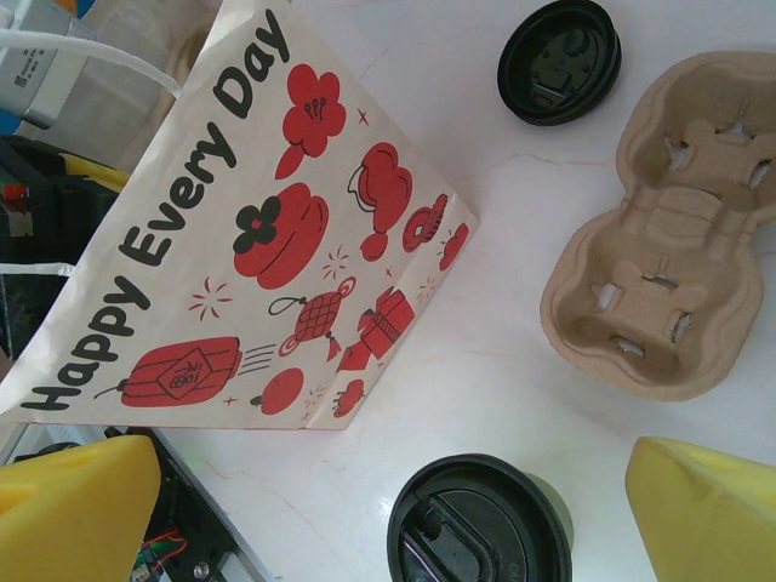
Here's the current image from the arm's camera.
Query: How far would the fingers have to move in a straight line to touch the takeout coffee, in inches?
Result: ~5.8 inches
